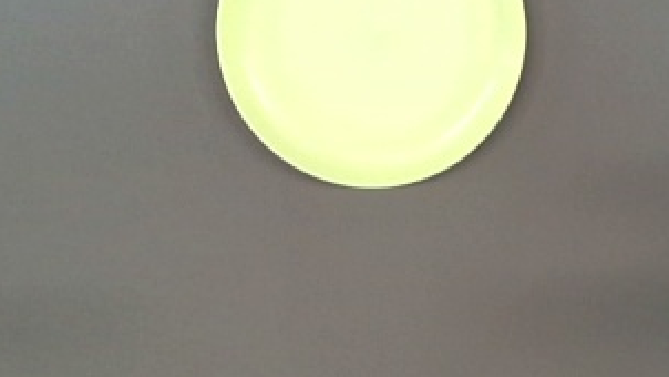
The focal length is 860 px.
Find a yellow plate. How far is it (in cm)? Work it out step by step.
Position in the image: (373, 29)
Opposite edges: (218, 32), (526, 32)
Apparent size = 526 − 218 = 308 px
Physical size ≈ 18.7 cm
Distance from the camera = focal length × physical size / apparent size = 860 × 18.7 / 308 = 52.2 cm
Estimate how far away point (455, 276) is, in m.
0.567
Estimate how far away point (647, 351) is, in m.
0.580
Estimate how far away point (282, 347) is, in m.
0.577
